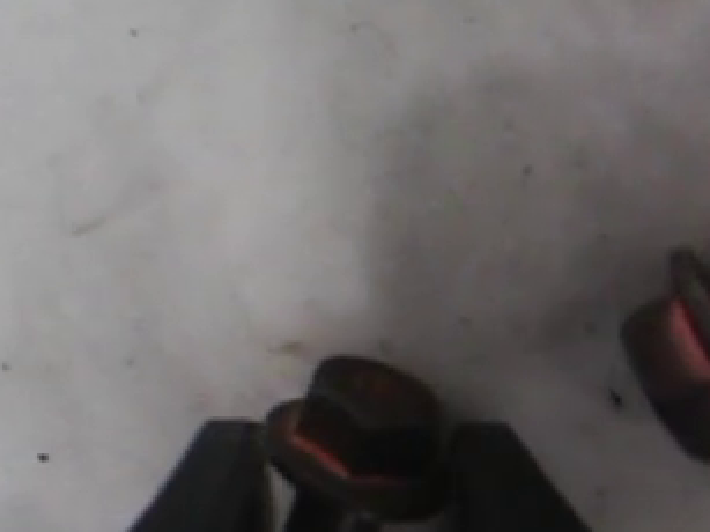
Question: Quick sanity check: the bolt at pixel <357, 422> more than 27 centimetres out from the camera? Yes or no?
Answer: no

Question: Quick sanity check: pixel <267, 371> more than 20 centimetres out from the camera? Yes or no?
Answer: no

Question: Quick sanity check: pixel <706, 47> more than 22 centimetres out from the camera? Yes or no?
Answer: no

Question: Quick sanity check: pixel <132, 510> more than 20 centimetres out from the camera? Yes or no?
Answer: no

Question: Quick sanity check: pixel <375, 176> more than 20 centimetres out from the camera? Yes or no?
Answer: no

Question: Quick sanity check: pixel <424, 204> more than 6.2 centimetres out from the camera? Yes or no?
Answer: yes

